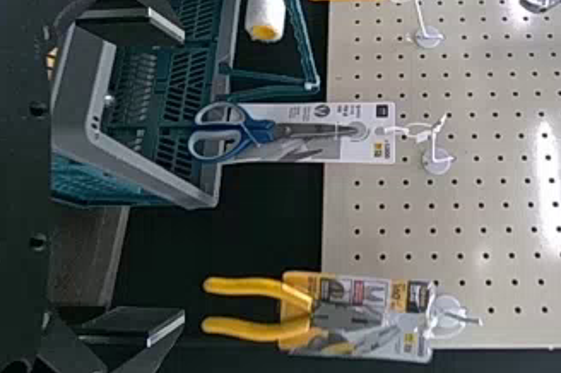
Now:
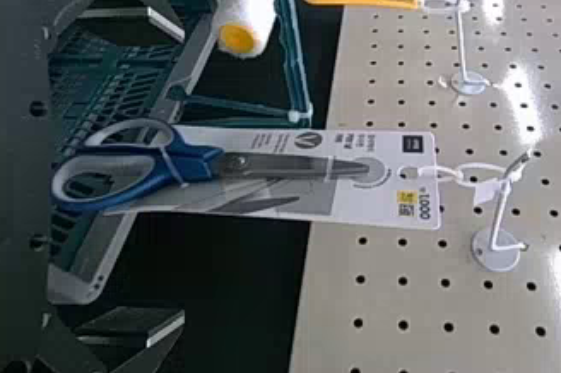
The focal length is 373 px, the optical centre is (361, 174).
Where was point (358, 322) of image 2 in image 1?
[357, 206]
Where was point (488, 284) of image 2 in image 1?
[430, 182]
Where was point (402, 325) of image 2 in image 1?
[381, 206]
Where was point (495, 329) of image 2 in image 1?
[431, 205]
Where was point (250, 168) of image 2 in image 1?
[293, 133]
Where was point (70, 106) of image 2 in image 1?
[156, 83]
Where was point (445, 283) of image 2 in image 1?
[405, 182]
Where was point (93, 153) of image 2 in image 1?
[203, 129]
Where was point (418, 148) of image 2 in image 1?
[385, 113]
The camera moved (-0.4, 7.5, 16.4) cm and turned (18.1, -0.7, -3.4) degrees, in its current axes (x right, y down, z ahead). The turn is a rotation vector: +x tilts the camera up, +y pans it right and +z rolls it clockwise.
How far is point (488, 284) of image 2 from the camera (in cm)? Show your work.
Match in image 1: (430, 182)
Lens distortion: small
Without the rotation = (430, 182) rotated by (-18.1, 0.7, 3.4) degrees = (435, 310)
Parallax in x = 435 - 488 = -53 px
Pixels from centre = 435 - 361 = 74 px
Depth = (focal length × move right - pixels from centre × move ahead) / parallax = (373 × (-0.4) - 74 × 16.4) / (-53) = (-149.2 - 1213.6) / (-53) = -1362.8 / (-53) = 25.7 cm
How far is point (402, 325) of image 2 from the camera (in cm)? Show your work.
Match in image 1: (381, 206)
Lens distortion: small
Without the rotation = (381, 206) rotated by (-18.1, 0.7, 3.4) degrees = (382, 334)
Parallax in x = 382 - 402 = -20 px
Pixels from centre = 382 - 361 = 21 px
Depth = (focal length × move right - pixels from centre × move ahead) / parallax = (373 × (-0.4) - 21 × 16.4) / (-20) = (-149.2 - 344.4) / (-20) = -493.6 / (-20) = 24.7 cm
